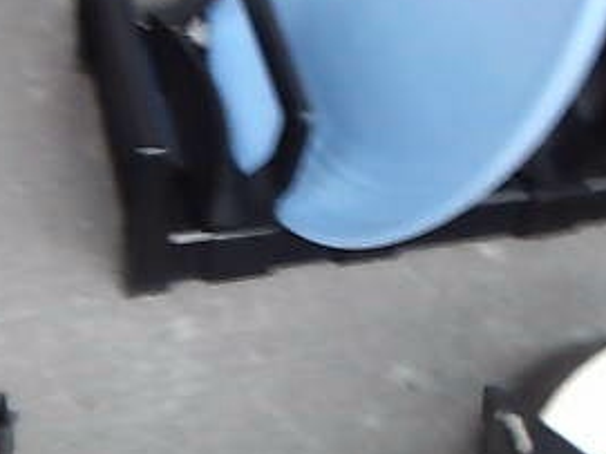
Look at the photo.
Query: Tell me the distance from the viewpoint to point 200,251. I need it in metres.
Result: about 0.352 m
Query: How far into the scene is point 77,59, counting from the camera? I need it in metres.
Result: about 0.413 m
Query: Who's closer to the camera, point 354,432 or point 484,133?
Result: point 484,133
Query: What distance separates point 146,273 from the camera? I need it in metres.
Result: about 0.348 m
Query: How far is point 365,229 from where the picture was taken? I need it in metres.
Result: about 0.322 m
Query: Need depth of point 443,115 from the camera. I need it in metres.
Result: about 0.320 m
